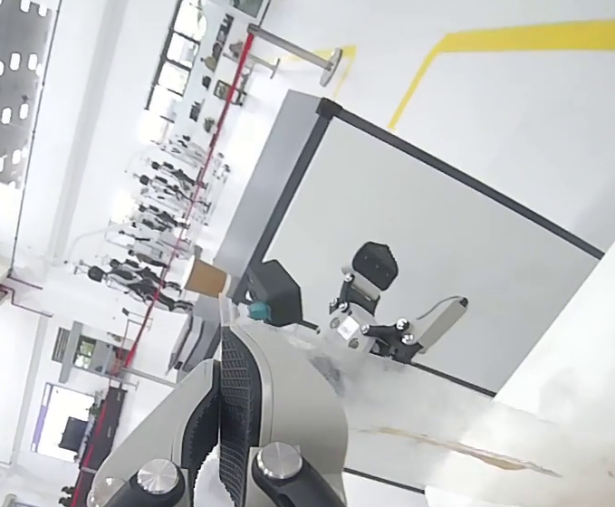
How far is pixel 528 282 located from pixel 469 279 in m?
0.12

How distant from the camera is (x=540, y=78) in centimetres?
176.3

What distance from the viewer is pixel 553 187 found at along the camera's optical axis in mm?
1499

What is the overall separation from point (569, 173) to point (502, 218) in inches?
29.05

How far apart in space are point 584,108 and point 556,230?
0.82 metres

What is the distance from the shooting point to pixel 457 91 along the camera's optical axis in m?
2.17

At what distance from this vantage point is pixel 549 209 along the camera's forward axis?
148.1cm

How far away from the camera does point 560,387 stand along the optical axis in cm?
53.9

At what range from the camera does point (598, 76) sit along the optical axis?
1.54 metres

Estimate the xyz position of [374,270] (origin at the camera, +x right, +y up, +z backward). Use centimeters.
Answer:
(6.5, -2.3, -46.0)

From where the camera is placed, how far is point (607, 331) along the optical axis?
52.4cm

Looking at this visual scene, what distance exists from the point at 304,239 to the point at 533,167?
3.573 ft

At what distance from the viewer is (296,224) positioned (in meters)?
0.81

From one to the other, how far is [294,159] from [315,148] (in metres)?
0.04

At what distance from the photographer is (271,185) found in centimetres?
88.0

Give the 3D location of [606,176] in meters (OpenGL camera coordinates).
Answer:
(0.789, 0.192, -1.362)

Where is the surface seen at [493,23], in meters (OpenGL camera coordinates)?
(0.766, 0.945, -2.160)

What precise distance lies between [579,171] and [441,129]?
2.551 feet
